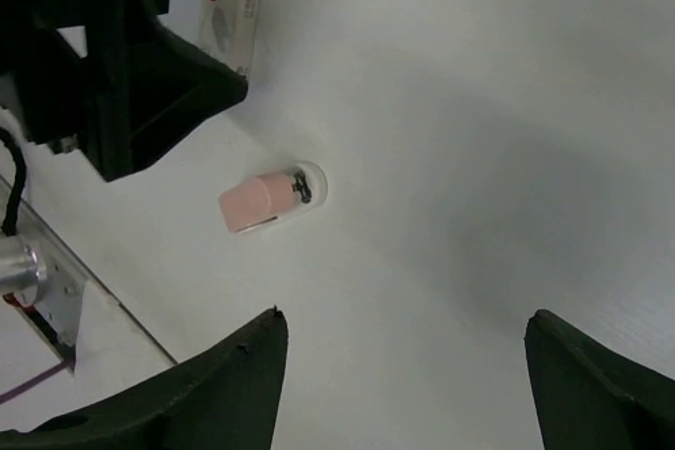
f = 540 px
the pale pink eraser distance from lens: 279 mm
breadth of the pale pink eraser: 24 mm
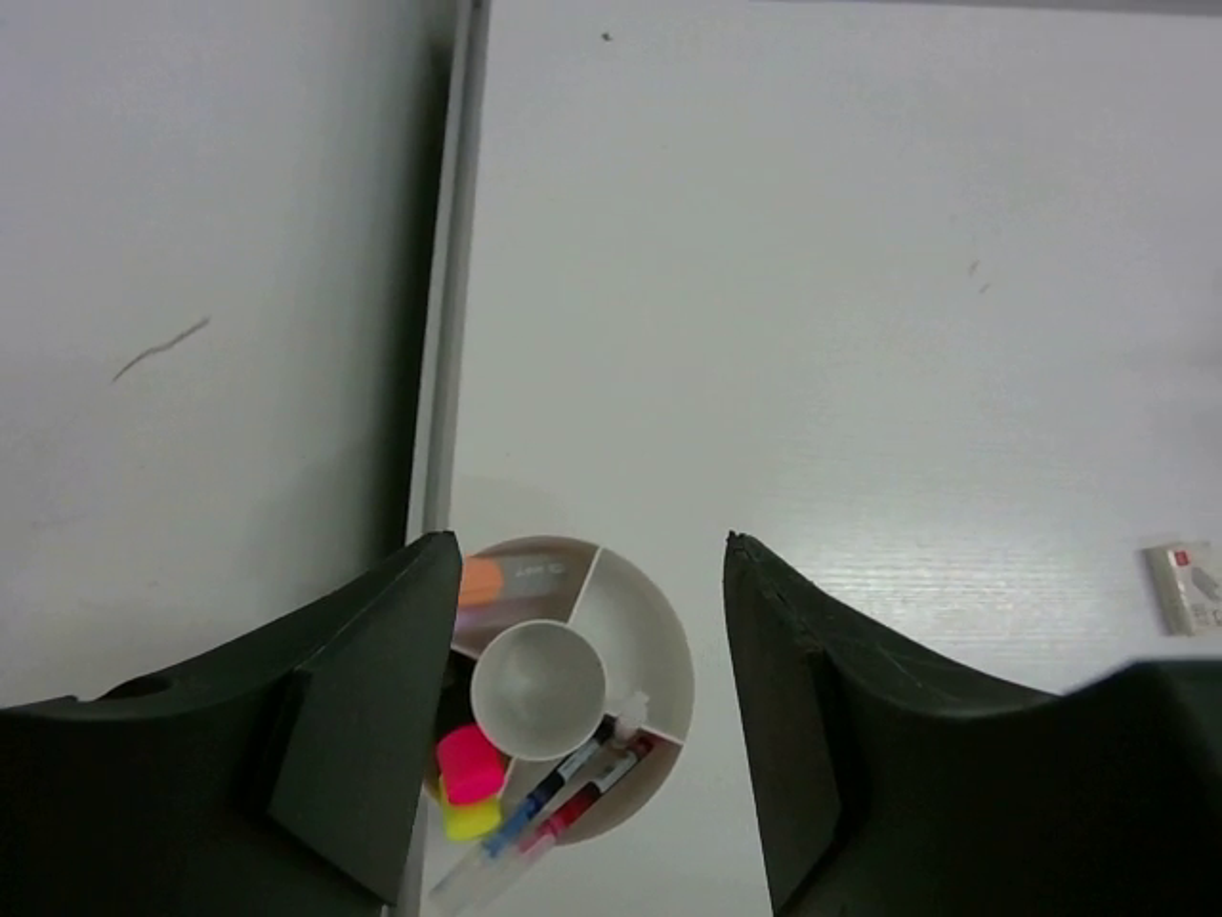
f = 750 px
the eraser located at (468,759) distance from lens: 330 mm
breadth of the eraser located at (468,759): 26 mm
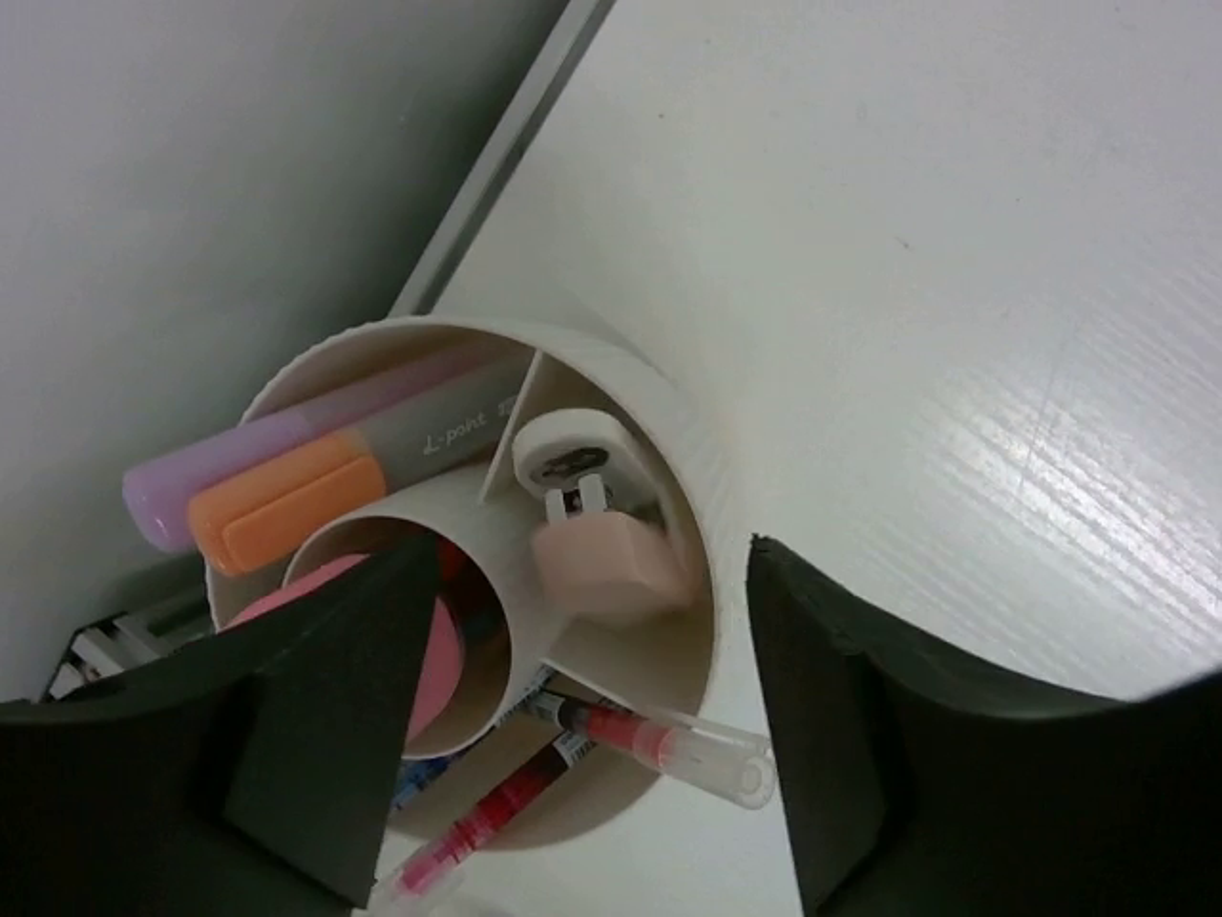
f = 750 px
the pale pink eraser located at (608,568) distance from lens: 183 mm
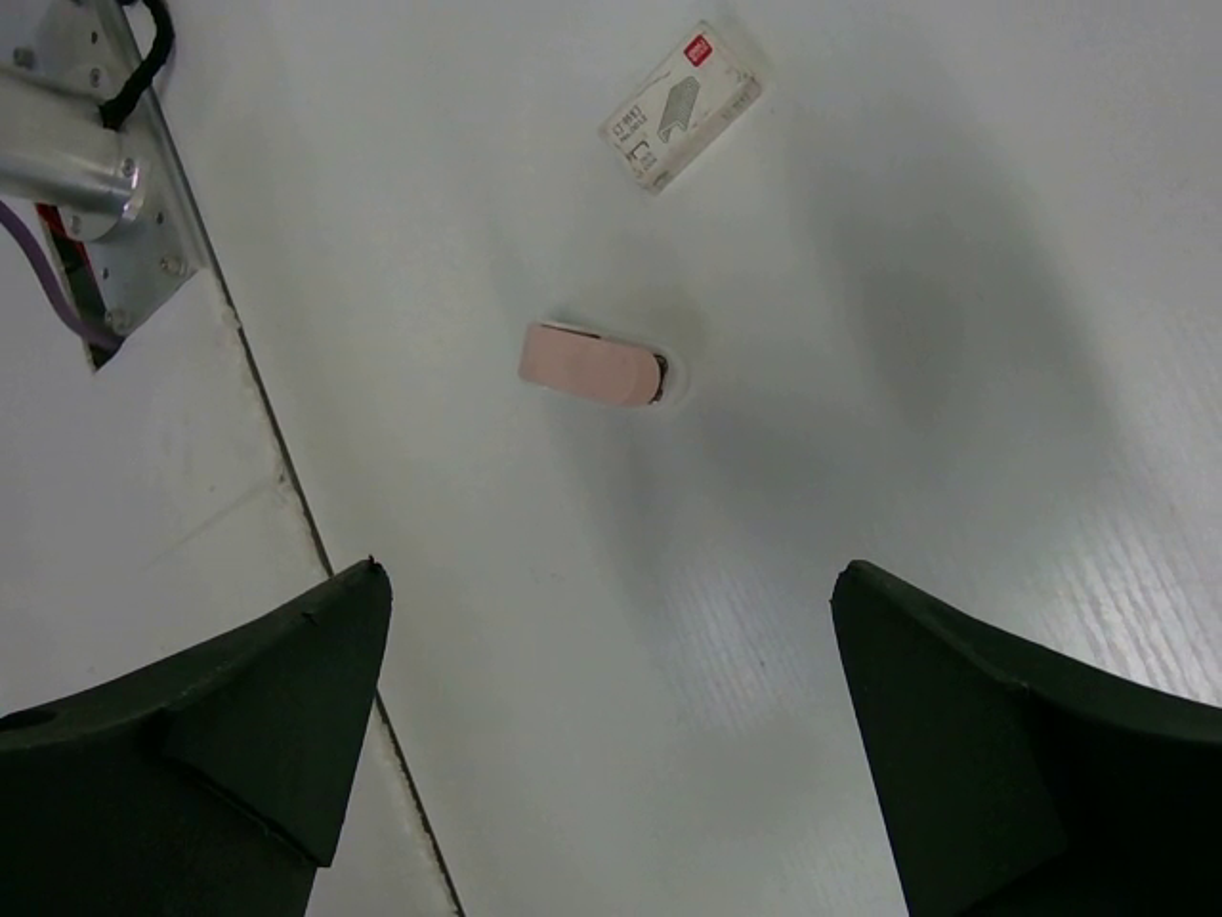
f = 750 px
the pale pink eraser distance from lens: 276 mm
